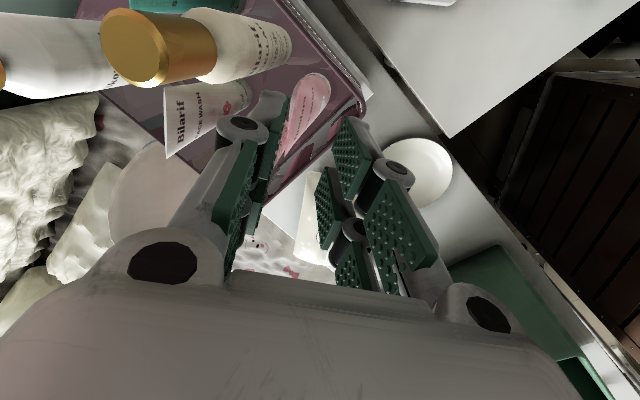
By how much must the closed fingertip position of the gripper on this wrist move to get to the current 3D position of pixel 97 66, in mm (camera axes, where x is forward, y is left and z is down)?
(16, 113, -57)

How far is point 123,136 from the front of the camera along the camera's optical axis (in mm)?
746

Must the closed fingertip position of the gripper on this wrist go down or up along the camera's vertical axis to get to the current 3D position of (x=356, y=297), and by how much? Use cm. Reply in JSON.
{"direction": "down", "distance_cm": 3.3}

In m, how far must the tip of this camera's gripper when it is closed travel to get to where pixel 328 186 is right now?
0.016

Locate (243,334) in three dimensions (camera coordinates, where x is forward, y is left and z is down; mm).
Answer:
(31, 9, 16)

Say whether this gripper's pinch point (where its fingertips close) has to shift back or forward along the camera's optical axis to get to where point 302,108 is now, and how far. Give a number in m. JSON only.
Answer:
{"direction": "forward", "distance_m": 0.040}

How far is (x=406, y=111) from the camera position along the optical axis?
37.9cm

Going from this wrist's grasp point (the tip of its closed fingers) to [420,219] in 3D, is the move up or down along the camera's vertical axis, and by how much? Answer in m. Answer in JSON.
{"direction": "down", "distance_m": 0.021}

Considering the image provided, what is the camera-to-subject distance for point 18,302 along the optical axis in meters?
0.909

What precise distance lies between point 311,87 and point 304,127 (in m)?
0.027

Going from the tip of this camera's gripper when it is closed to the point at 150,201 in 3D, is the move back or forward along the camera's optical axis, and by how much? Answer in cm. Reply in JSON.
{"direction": "forward", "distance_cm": 12.1}

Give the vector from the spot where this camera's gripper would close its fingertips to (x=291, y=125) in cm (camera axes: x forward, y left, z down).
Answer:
(3.5, 0.9, -3.0)

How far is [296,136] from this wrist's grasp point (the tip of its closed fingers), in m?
0.059

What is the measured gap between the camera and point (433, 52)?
1.085ft

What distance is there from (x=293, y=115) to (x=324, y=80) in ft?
0.356

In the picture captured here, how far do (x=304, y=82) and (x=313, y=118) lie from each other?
0.048m

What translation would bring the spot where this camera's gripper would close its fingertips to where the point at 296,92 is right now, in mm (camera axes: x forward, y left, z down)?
(37, 7, -51)

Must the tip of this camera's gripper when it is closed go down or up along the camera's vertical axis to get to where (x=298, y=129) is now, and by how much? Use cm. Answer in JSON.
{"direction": "up", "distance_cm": 3.1}

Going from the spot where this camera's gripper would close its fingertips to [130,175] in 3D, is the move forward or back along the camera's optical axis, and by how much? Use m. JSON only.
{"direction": "forward", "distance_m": 0.111}

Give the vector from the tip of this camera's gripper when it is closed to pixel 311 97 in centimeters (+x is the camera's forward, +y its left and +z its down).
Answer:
(5.2, -0.2, -5.4)
